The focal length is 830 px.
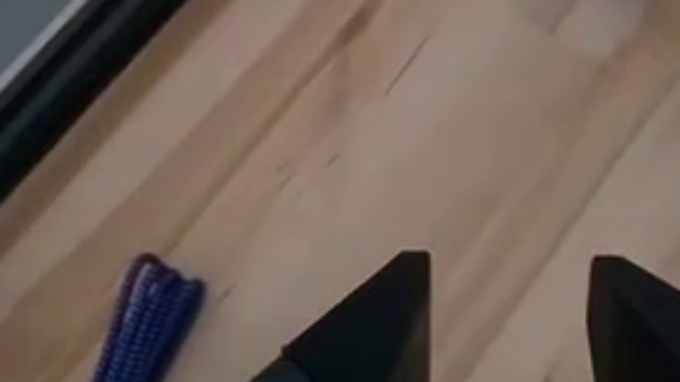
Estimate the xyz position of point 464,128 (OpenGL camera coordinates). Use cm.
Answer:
(4.7, 2.3, -30.2)

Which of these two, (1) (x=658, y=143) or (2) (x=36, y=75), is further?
(2) (x=36, y=75)

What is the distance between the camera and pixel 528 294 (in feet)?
0.913

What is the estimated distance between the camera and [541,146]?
29.4 cm

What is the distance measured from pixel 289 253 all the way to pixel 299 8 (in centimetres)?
10.0

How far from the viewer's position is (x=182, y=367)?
0.292 metres

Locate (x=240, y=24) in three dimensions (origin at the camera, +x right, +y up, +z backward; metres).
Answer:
(-0.038, 0.066, -0.332)

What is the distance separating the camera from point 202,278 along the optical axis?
295 millimetres

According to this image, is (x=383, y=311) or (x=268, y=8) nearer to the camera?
(x=383, y=311)

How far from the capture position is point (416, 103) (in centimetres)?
30.8

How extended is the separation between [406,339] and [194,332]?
0.225 metres

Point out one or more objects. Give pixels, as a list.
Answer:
- blue-purple cable (141, 352)

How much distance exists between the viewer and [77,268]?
1.021 feet

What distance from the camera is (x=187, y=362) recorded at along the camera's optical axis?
29.3 centimetres

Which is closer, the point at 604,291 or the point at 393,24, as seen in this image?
the point at 604,291

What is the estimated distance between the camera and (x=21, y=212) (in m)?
0.323

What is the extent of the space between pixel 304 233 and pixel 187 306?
47 millimetres

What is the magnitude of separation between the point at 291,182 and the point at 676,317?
0.232 m
